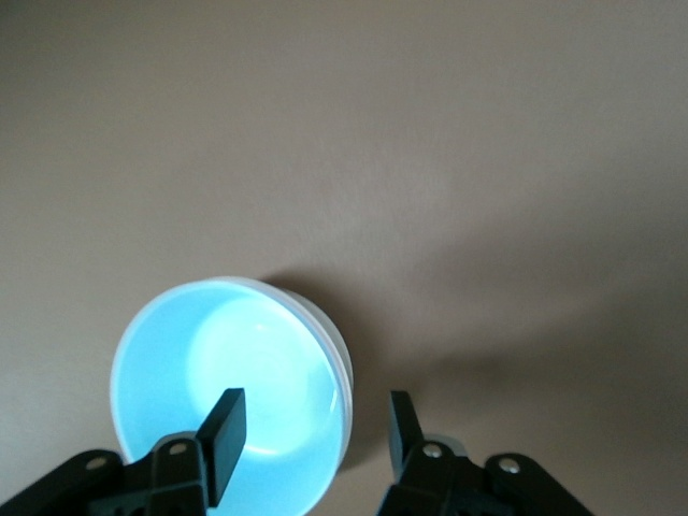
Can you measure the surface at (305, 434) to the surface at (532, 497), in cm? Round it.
approx. 15 centimeters

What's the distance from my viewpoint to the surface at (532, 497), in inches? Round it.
approx. 4 inches

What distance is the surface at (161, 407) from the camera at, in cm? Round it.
approx. 22 centimeters

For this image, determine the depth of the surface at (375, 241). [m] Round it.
approx. 0.23 meters

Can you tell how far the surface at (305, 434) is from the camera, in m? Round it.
approx. 0.22 meters

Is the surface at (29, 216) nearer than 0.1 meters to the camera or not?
no

